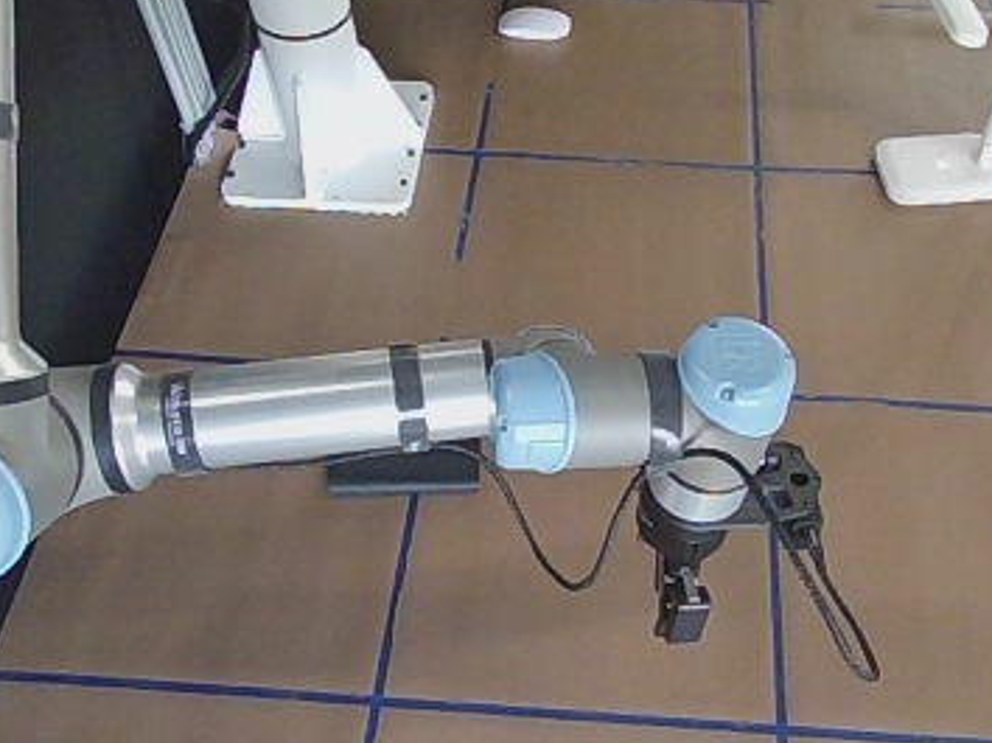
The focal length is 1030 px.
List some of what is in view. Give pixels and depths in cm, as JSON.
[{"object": "white computer mouse", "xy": [533, 23], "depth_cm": 162.8}]
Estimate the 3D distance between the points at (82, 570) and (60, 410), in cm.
48.6
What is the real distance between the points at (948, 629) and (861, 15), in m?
1.065
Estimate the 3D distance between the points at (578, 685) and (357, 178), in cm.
78.0
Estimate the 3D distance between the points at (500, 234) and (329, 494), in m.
0.442
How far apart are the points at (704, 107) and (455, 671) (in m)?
0.930
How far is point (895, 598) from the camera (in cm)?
108.6
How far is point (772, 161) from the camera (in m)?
1.468
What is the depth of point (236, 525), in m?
1.137
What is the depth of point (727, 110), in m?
1.542
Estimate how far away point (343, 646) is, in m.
1.055
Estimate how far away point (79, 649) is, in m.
1.058
